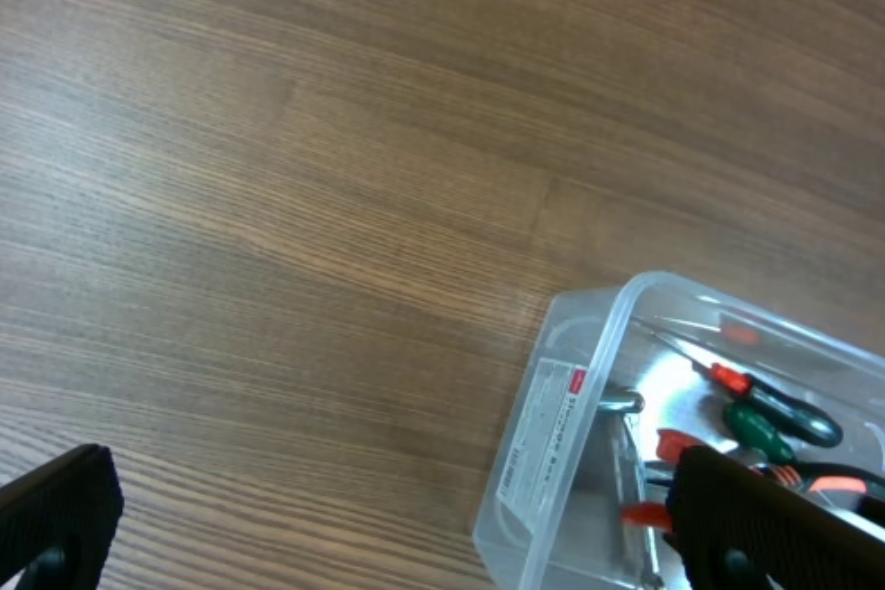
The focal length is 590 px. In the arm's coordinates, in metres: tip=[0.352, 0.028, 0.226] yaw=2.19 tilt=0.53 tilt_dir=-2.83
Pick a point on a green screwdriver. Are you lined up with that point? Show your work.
Green screwdriver: pixel (756, 435)
Spot straight below the gripper: (321, 346)
Error right in the picture ≈ 0.269 m
Error up in the picture ≈ -0.055 m
Picture right, in the arm's axes = (cos(yaw), sin(yaw)) = (cos(2.19), sin(2.19)) = (-0.580, 0.814)
Picture up, in the arm's axes = (-sin(yaw), cos(yaw)) = (-0.814, -0.580)
Move = error right × picture right + error up × picture up = 0.269 × (-0.580, 0.814) + (-0.055) × (-0.814, -0.580) = (-0.111, 0.251) m
Target = tip + move = (0.352, 0.028) + (-0.111, 0.251) = (0.241, 0.279) m
Length of the move = √((-0.111)² + 0.251²) = 0.274 m
Lined up (within 0.02 m)? 0.274 ≥ 0.02, so no
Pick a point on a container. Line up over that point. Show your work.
Container: pixel (597, 460)
Spot straight below the gripper: (321, 346)
Error right in the picture ≈ 0.170 m
Error up in the picture ≈ -0.071 m
Picture right, in the arm's axes = (cos(yaw), sin(yaw)) = (cos(2.19), sin(2.19)) = (-0.580, 0.814)
Picture up, in the arm's axes = (-sin(yaw), cos(yaw)) = (-0.814, -0.580)
Move = error right × picture right + error up × picture up = 0.170 × (-0.580, 0.814) + (-0.071) × (-0.814, -0.580) = (-0.041, 0.180) m
Target = tip + move = (0.352, 0.028) + (-0.041, 0.180) = (0.311, 0.208) m
Length of the move = √((-0.041)² + 0.180²) = 0.185 m
Lined up already (within 0.02 m)? 0.185 ≥ 0.02, so no
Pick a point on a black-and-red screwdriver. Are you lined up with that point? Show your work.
Black-and-red screwdriver: pixel (792, 415)
Spot straight below the gripper: (321, 346)
Error right in the picture ≈ 0.289 m
Error up in the picture ≈ -0.041 m
Picture right, in the arm's axes = (cos(yaw), sin(yaw)) = (cos(2.19), sin(2.19)) = (-0.580, 0.814)
Picture up, in the arm's axes = (-sin(yaw), cos(yaw)) = (-0.814, -0.580)
Move = error right × picture right + error up × picture up = 0.289 × (-0.580, 0.814) + (-0.041) × (-0.814, -0.580) = (-0.134, 0.259) m
Target = tip + move = (0.352, 0.028) + (-0.134, 0.259) = (0.218, 0.287) m
Length of the move = √((-0.134)² + 0.259²) = 0.292 m
Lined up (within 0.02 m)? 0.292 ≥ 0.02, so no
